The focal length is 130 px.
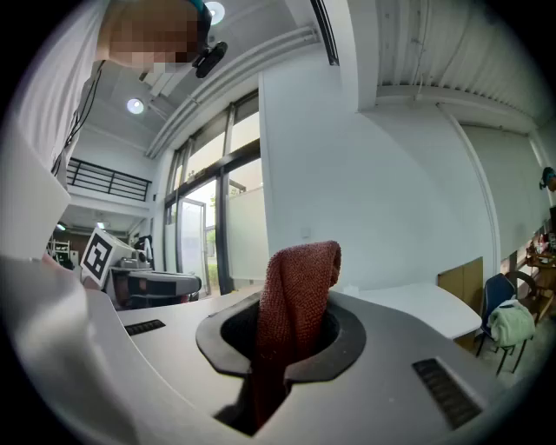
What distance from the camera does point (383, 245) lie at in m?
0.845

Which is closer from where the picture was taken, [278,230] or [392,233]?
[392,233]

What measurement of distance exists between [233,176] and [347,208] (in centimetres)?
199.1

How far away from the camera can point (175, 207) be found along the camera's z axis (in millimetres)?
2859

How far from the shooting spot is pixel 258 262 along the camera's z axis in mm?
1637

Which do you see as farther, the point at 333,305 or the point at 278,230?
the point at 278,230

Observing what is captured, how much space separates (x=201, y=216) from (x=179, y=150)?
2874 millimetres

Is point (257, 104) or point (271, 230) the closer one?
point (271, 230)

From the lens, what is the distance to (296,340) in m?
0.065

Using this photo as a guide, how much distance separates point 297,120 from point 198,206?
10.485 feet

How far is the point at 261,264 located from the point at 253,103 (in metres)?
3.527

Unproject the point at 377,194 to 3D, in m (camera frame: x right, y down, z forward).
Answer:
(0.756, -0.215, 0.906)

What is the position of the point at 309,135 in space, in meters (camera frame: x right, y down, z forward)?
(0.284, -0.902, 1.220)

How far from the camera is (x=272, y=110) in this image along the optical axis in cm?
152.2

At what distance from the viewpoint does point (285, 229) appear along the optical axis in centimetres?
120.0

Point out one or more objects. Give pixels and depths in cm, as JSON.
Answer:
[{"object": "red cloth", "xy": [300, 286], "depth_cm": 7.6}]

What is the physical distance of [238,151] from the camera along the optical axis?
6.579 ft

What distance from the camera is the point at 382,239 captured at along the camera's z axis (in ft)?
2.800
